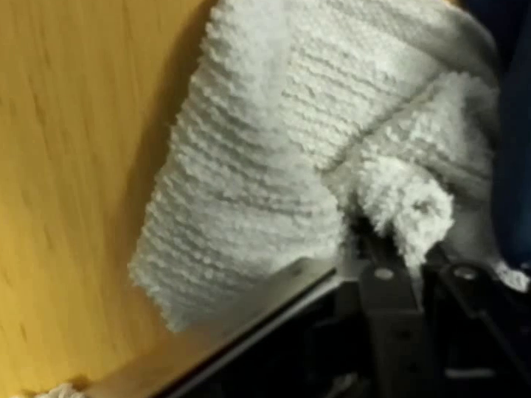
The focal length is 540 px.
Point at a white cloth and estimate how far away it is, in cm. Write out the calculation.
Location: (335, 128)
Edges: (172, 136), (495, 95)
Span in pixels = sqrt((495 - 172)^2 + (136 - 95)^2) = 326 px
Actual span ≈ 9.0 cm
Distance from the camera = focal length * actual span / span in pixels = 540 * 9.0 / 326 = 14.9 cm
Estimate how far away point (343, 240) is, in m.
0.152
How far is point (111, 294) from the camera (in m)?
0.182
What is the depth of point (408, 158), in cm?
14.7
